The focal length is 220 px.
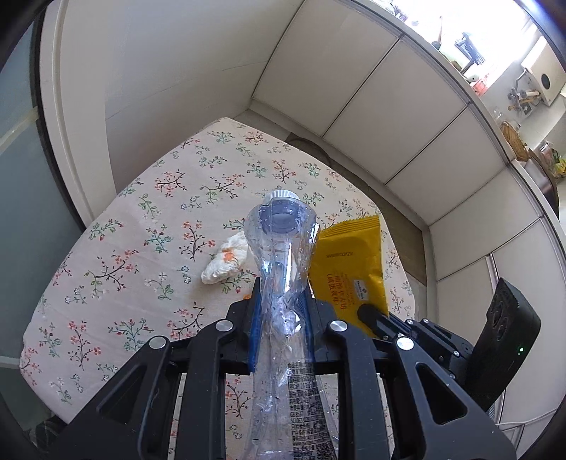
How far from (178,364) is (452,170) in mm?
1187

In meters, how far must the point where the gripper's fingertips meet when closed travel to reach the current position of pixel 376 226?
0.094

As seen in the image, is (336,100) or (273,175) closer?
(273,175)

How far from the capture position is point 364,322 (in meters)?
0.173

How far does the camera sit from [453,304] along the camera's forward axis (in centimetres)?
68.3

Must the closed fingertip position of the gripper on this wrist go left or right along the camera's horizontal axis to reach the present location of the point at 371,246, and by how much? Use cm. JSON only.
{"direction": "right", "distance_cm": 7.2}

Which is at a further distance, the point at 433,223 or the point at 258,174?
the point at 433,223

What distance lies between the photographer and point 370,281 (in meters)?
0.169

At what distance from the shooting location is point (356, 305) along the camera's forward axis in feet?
0.597

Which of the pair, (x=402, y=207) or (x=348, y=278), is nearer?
(x=348, y=278)

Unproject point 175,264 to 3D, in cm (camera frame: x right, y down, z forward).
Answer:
(-13.6, 4.3, 25.3)

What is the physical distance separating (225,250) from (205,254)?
32 mm

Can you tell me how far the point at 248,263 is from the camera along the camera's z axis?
0.303m

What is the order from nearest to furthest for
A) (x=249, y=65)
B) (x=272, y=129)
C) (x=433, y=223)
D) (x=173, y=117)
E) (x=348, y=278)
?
(x=348, y=278) → (x=173, y=117) → (x=249, y=65) → (x=272, y=129) → (x=433, y=223)

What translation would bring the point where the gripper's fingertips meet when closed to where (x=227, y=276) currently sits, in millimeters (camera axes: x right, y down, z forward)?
(-68, 20, 128)

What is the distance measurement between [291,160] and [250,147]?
0.290 ft

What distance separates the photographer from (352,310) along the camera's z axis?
0.185 m

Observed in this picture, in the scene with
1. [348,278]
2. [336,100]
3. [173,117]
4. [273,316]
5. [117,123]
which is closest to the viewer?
[273,316]

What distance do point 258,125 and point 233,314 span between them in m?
1.022

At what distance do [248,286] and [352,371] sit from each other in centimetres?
24.5

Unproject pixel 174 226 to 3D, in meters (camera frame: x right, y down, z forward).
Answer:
(-0.149, -0.006, 0.277)

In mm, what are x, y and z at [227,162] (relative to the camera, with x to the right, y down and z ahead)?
(-101, -125, 377)

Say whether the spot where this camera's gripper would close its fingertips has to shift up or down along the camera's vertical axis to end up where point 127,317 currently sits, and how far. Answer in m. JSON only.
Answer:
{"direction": "down", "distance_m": 0.066}

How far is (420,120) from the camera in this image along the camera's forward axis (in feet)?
2.342

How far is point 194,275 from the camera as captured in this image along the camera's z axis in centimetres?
25.8

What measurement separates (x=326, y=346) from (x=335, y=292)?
0.419 feet

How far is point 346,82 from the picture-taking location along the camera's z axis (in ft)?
2.372
